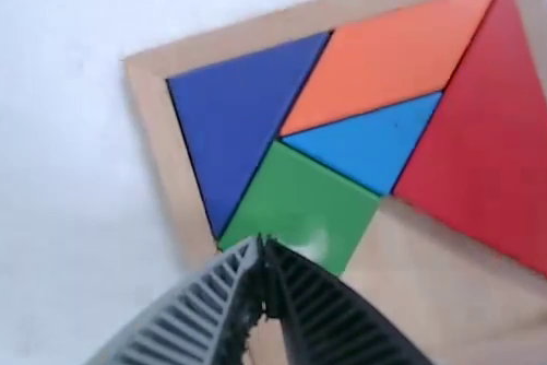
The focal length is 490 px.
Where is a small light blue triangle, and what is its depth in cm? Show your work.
Location: (365, 143)
Endpoints: (361, 115), (384, 195)
Size in the image = √((384 − 361)² + (195 − 115)²) = 83 px
Actual size ≈ 2.4 cm
Depth = focal length × actual size ÷ size in the image = 490 × 2.4 ÷ 83 = 14.2 cm
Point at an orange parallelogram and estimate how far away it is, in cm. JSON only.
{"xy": [397, 56], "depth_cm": 14.5}
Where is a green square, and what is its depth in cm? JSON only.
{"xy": [299, 210], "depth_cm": 14.5}
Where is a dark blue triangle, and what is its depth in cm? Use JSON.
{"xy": [233, 117], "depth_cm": 14.5}
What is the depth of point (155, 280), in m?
0.15
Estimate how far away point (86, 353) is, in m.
0.16
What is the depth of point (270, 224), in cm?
14.5
